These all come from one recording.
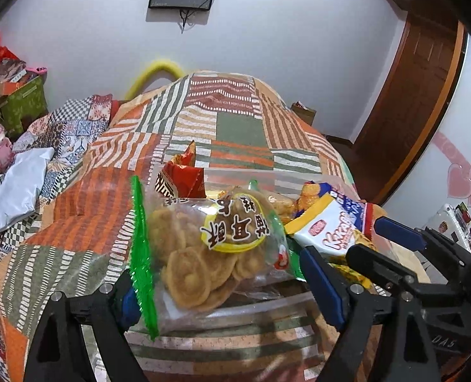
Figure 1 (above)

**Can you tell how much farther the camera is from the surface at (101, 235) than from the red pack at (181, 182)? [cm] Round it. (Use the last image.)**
6cm

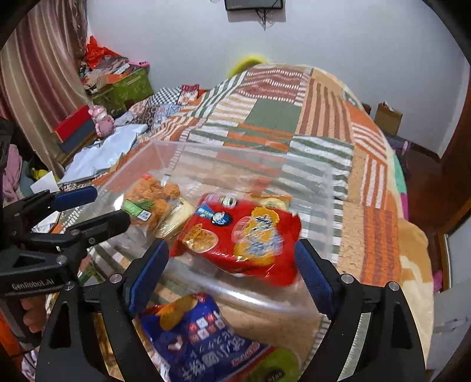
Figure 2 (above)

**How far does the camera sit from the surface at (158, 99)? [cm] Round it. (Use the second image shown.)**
86cm

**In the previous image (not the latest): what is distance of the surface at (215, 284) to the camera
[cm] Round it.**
9cm

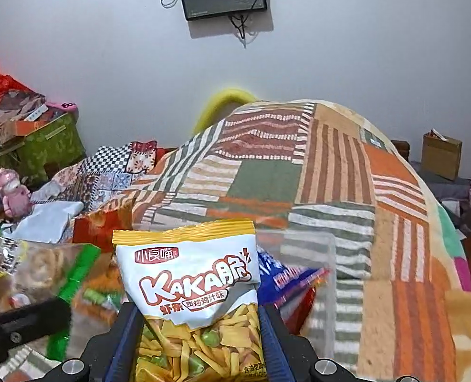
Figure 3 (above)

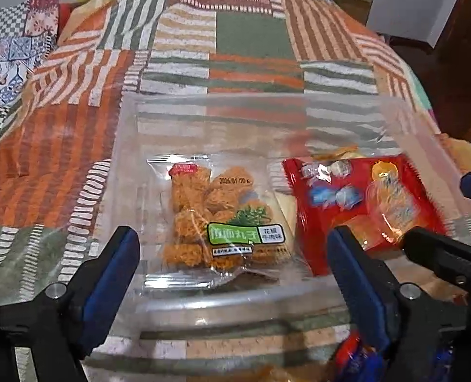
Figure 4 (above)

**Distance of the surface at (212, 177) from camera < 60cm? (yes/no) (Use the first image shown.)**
Yes

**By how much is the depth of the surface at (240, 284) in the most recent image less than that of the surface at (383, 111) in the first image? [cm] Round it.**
140cm

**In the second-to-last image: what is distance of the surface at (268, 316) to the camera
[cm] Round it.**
10cm

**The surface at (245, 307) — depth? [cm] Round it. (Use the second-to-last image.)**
11cm

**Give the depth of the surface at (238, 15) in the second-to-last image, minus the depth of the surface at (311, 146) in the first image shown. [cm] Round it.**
85cm

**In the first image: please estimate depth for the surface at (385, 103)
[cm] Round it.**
148cm

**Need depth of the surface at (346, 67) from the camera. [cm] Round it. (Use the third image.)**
134cm

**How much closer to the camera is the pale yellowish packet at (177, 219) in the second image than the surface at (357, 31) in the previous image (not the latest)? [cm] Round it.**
104cm

